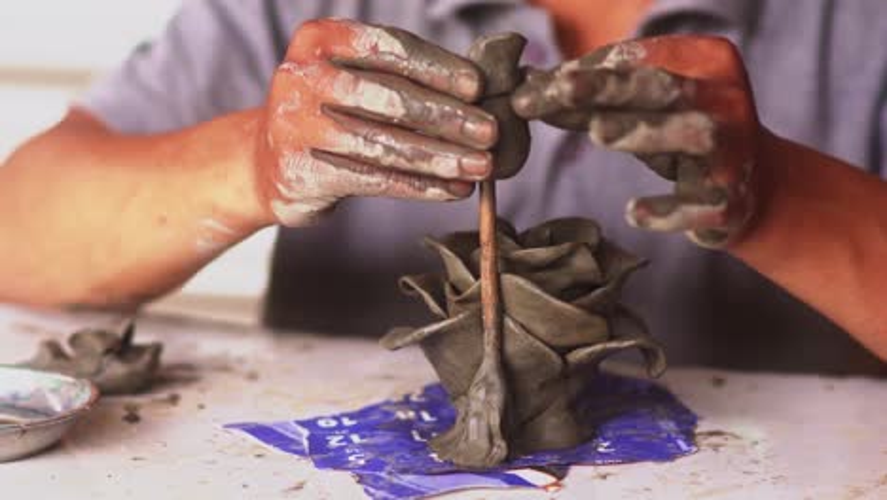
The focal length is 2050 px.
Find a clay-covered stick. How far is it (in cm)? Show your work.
Location: (489, 372)
Edge pixels: (478, 466), (505, 35)
Span in the image = sqrt((505 - 478)**2 + (466 - 35)**2) = 432 px
Real span ~ 25.5 cm
Depth = focal length * real span / span in the image = 2050 * 25.5 / 432 = 121.0 cm
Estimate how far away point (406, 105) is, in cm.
117.5
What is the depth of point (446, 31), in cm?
159.4
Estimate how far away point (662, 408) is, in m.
1.330
